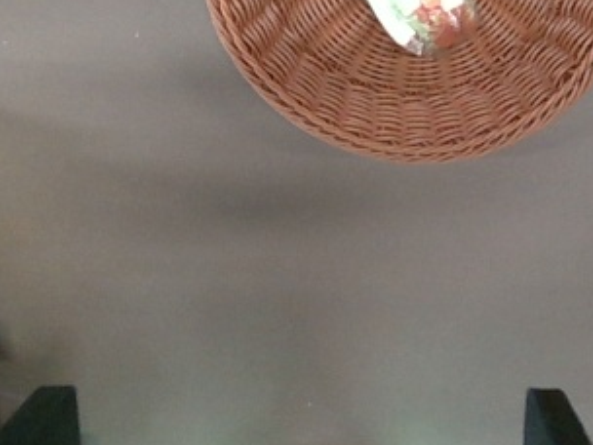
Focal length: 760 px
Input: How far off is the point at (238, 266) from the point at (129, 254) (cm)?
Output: 9.3 centimeters.
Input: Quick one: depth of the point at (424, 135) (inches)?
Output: 21.1 inches.
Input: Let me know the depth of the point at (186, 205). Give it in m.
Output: 0.633 meters.
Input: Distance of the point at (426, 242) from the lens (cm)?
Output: 62.0 centimeters.
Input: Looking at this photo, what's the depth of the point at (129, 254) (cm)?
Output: 66.0 centimeters.
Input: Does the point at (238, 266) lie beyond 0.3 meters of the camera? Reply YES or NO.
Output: YES.
